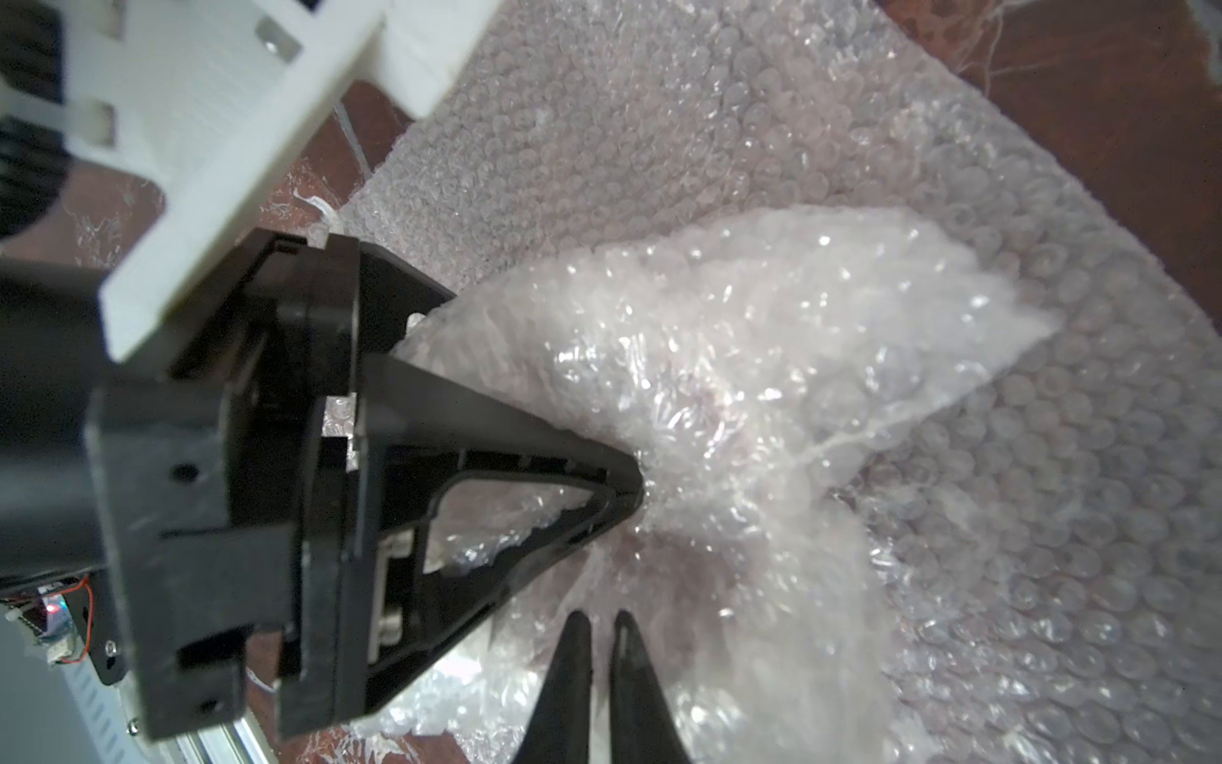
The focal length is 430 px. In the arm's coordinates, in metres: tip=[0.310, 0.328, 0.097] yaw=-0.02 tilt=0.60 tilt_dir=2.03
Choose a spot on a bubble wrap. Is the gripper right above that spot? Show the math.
Bubble wrap: at (625, 120)
Where the gripper would land: (664, 530)
Error right in the image ≈ -0.015 m
Error up in the image ≈ 0.165 m
Image right, in the arm's axes = (cos(yaw), sin(yaw)) = (cos(-0.02), sin(-0.02)) = (1.000, -0.020)
Image up, in the arm's axes = (-sin(yaw), cos(yaw)) = (0.020, 1.000)
Move = error right × image right + error up × image up = -0.015 × (1.000, -0.020) + 0.165 × (0.020, 1.000) = (-0.012, 0.165) m
New position = tip + move = (0.310, 0.328) + (-0.012, 0.165) = (0.298, 0.493) m
Distance to move = √((-0.012)² + 0.165²) = 0.165 m
Lined up (within 0.02 m)? 0.165 ≥ 0.02, so no
